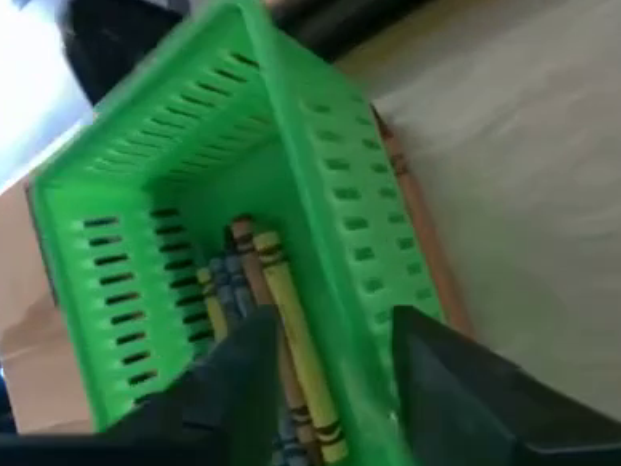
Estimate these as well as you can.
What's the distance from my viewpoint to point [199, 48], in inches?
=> It's 5.4 inches away.
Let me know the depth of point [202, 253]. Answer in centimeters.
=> That's 20.4 centimeters.
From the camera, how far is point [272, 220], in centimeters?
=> Estimated at 18.6 centimeters.
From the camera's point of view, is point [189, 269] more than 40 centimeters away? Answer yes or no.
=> no
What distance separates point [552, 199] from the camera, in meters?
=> Maybe 0.143 meters.
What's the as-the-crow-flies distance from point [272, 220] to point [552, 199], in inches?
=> That's roughly 3.6 inches.
